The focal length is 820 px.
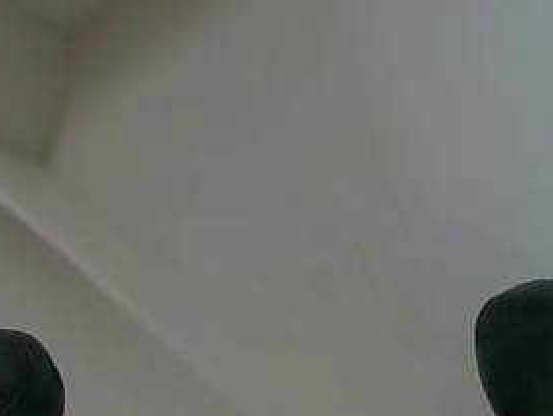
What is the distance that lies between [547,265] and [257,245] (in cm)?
4.6

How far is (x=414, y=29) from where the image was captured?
0.135m

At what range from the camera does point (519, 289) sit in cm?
9.9

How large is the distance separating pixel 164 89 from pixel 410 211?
56 mm

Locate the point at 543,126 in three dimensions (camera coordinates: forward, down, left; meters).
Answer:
(0.121, -0.011, -0.038)

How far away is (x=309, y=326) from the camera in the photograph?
0.125m

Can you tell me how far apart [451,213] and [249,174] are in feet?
0.119

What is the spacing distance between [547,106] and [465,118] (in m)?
0.012

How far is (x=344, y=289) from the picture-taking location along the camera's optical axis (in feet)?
0.412

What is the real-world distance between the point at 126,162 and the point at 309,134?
0.038 m

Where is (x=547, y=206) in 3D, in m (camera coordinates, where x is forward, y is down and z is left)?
(0.116, 0.000, -0.037)

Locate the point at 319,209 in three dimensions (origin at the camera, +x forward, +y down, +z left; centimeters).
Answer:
(13.3, 0.0, -0.7)

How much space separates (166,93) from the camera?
6.11 inches

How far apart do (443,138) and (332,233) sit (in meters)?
0.022

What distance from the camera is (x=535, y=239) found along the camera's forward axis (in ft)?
0.371

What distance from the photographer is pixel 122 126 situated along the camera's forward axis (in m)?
0.159

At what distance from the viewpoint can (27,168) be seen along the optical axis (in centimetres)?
15.8

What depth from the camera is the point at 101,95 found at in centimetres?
16.5
